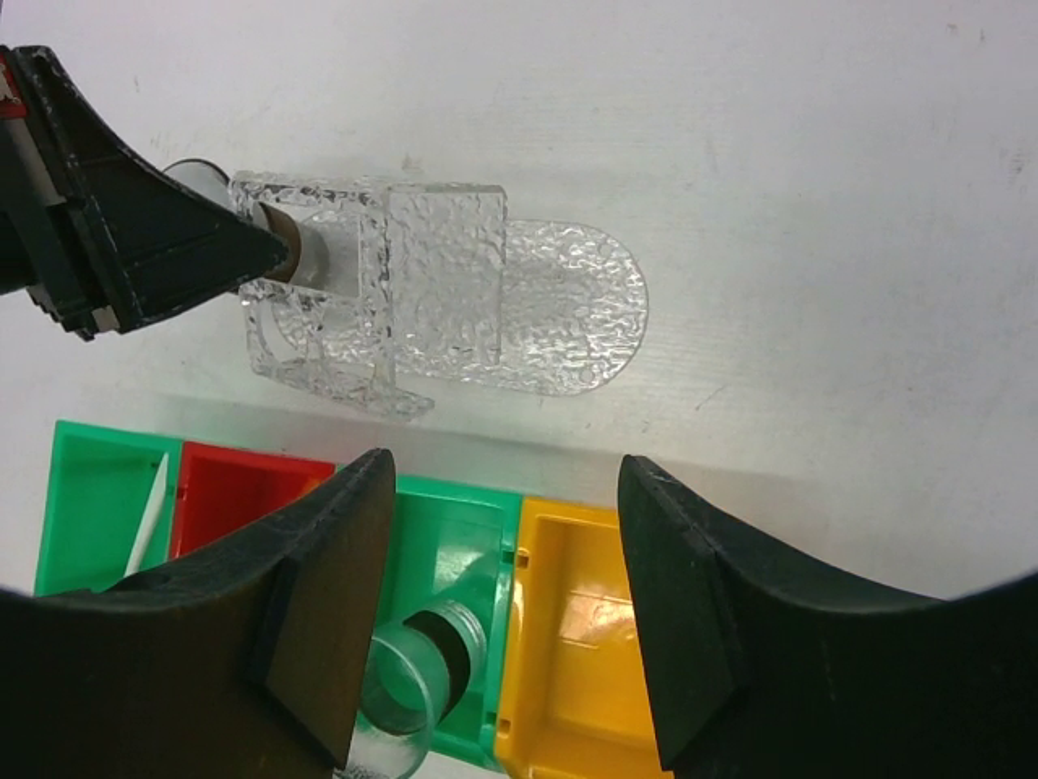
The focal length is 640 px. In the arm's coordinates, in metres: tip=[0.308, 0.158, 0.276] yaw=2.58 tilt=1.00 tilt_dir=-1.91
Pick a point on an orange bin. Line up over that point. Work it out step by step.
Orange bin: at (574, 721)
Going straight down, the gripper lands at: (646, 454)
Error right in the image ≈ -0.046 m
Error up in the image ≈ -0.172 m
Image right, in the arm's axes = (cos(yaw), sin(yaw)) = (cos(2.58), sin(2.58)) = (-0.846, 0.533)
Image up, in the arm's axes = (-sin(yaw), cos(yaw)) = (-0.533, -0.846)
Move = error right × image right + error up × image up = -0.046 × (-0.846, 0.533) + (-0.172) × (-0.533, -0.846) = (0.131, 0.121) m
New position = tip + move = (0.308, 0.158) + (0.131, 0.121) = (0.439, 0.279) m
Distance to move = √(0.131² + 0.121²) = 0.178 m
Lined up before the move (within 0.02 m)? 0.178 ≥ 0.02, so no
